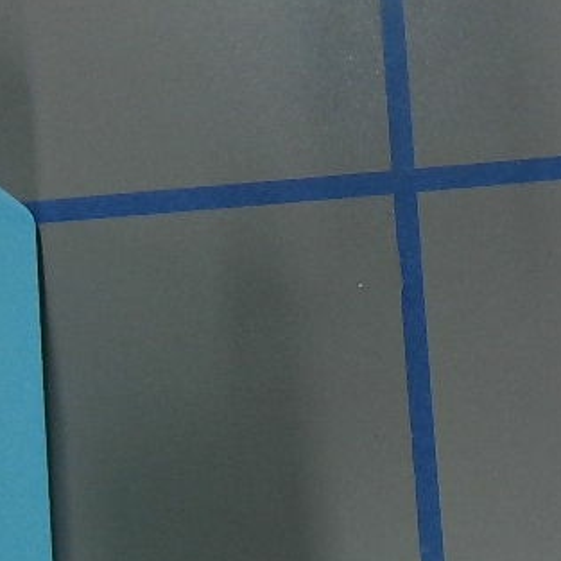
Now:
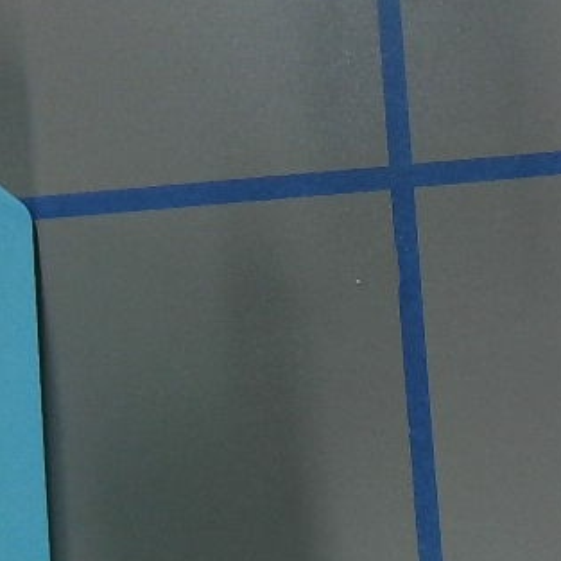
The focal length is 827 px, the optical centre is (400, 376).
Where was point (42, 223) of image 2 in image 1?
[45, 227]
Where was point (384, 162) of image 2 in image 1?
[387, 166]
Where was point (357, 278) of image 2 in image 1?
[360, 282]
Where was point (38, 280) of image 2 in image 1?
[41, 283]
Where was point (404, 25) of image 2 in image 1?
[407, 30]
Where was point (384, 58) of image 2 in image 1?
[387, 62]
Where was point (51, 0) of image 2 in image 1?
[55, 4]
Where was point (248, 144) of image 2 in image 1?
[251, 148]
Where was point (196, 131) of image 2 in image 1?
[199, 135]
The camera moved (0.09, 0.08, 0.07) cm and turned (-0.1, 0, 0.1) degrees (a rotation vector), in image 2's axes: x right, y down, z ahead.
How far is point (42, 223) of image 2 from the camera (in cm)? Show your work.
In image 1: (45, 227)
Lens distortion: small
Without the rotation = (45, 227) rotated by (0.1, 0, -0.1) degrees = (45, 226)
Shift in x = 45 − 42 = 3 px, too small to triangulate
Depth by eye ≈ 37.1 cm
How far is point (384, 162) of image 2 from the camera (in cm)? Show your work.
In image 1: (387, 166)
Lens distortion: small
Without the rotation = (387, 166) rotated by (0.1, 0, -0.1) degrees = (387, 164)
Shift in x = 387 − 384 = 3 px, too small to triangulate
Depth by eye ≈ 36.8 cm
